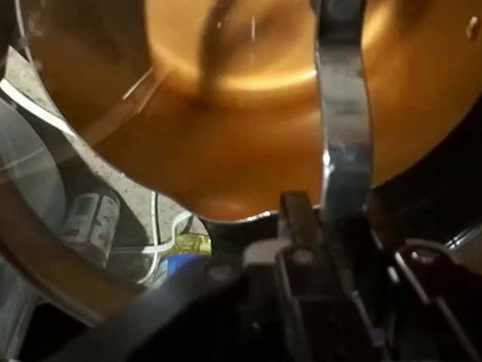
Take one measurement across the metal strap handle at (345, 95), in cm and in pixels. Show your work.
Real size ~ 1.2 cm
Edges: (319, 97), (367, 95)
Apparent size = sqrt((367 - 319)**2 + (97 - 95)**2) = 48 px
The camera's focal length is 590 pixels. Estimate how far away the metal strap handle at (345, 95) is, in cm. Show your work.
Distance = focal length * real size / apparent size = 590 * 1.2 / 48 = 14.8 cm
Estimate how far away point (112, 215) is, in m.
0.55
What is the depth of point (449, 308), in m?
0.10
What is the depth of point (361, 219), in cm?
15.2
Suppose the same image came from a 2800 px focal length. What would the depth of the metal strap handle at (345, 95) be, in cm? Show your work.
Distance = focal length * real size / apparent size = 2800 * 1.2 / 48 = 70.0 cm
